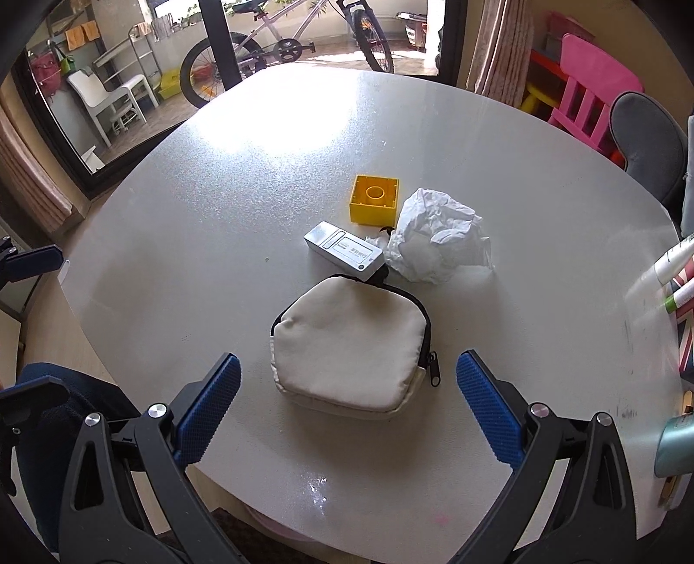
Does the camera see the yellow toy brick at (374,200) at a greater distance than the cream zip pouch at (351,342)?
yep
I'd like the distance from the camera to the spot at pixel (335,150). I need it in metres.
0.237
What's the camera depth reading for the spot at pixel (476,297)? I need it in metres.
0.160
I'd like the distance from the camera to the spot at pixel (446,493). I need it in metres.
0.106
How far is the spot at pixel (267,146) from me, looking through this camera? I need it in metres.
0.252
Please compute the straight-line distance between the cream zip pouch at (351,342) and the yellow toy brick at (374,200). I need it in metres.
0.097
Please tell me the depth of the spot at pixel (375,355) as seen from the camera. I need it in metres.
0.133
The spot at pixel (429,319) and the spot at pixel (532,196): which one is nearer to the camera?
spot at pixel (429,319)
